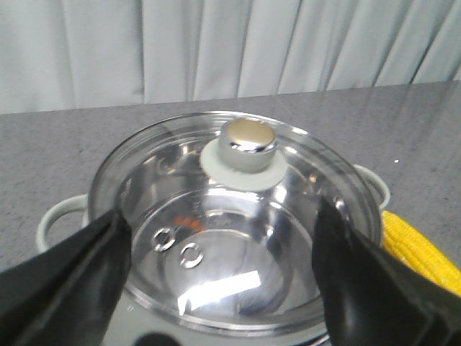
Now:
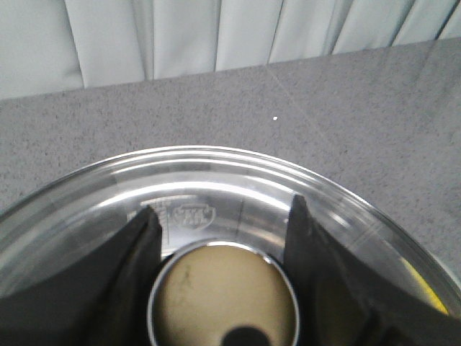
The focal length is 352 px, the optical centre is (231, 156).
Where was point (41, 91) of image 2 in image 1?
[114, 104]
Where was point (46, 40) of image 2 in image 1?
[125, 68]
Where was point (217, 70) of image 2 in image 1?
[239, 96]
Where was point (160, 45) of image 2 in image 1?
[200, 75]
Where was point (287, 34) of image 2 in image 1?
[291, 72]
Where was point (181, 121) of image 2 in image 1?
hidden
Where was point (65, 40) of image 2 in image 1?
[137, 68]
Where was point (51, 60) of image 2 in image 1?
[125, 82]
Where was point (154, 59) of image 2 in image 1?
[194, 86]
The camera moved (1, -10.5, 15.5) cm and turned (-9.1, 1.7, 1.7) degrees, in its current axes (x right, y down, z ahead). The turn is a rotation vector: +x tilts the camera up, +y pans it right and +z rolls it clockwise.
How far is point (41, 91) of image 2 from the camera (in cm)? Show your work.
In image 1: (114, 104)
Lens distortion: small
With the camera's turn undone = (114, 104) rotated by (9.1, -1.7, -1.7) degrees = (95, 48)
Parallax in x = 95 - 41 = 54 px
Pixels from centre = 95 - 231 = -136 px
Depth = (focal length * move right - pixels from centre * move ahead) / parallax = (352 * 1 - (-136) * 15.5) / 54 = (352 - (-2108)) / 54 = 2460 / 54 = 45.6 cm
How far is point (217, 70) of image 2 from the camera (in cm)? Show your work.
In image 1: (239, 96)
Lens distortion: small
With the camera's turn undone = (239, 96) rotated by (9.1, -1.7, -1.7) degrees = (226, 36)
Parallax in y = 36 - 70 = -34 px
Pixels from centre = 36 - 156 = -120 px
Depth = (focal length * move down - pixels from centre * move ahead) / parallax = (352 * (-10.5) - (-120) * 15.5) / (-34) = (-3696 - (-1860)) / (-34) = -1836 / (-34) = 54.0 cm
